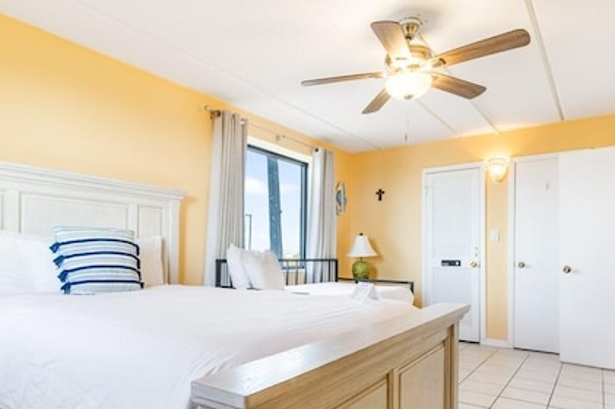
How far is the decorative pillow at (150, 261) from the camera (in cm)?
283.0
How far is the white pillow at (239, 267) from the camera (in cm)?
355.5
